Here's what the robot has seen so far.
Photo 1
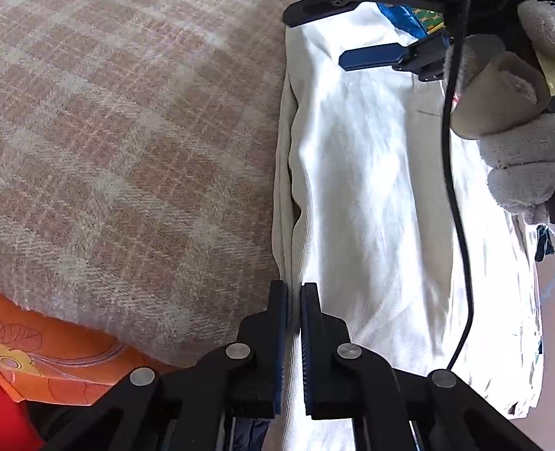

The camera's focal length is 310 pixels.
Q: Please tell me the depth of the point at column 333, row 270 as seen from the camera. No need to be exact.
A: 6 inches
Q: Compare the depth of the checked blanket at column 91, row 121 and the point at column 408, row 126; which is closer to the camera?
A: the checked blanket at column 91, row 121
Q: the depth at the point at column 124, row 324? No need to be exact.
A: 4 inches
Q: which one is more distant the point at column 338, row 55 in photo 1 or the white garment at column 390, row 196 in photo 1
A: the point at column 338, row 55 in photo 1
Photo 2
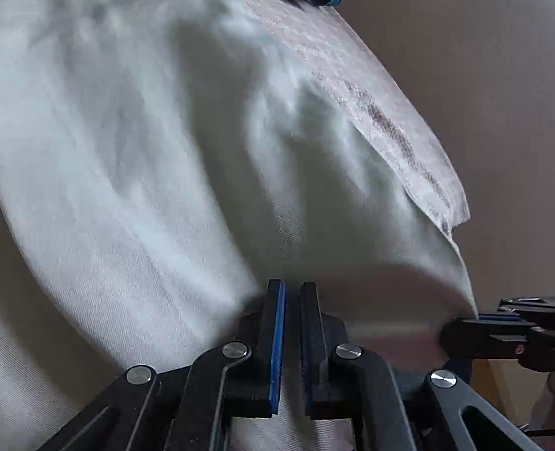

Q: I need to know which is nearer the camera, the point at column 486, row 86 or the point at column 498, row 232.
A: the point at column 486, row 86
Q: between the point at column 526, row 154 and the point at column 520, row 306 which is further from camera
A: the point at column 526, row 154
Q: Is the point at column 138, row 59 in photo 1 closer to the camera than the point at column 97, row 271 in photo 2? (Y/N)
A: N
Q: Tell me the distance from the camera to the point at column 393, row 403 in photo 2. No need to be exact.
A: 2 inches
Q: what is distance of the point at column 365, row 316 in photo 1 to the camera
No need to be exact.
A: 6 inches
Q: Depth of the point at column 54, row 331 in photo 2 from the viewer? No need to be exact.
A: 3 inches
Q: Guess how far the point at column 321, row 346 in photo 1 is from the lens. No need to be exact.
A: 3 inches
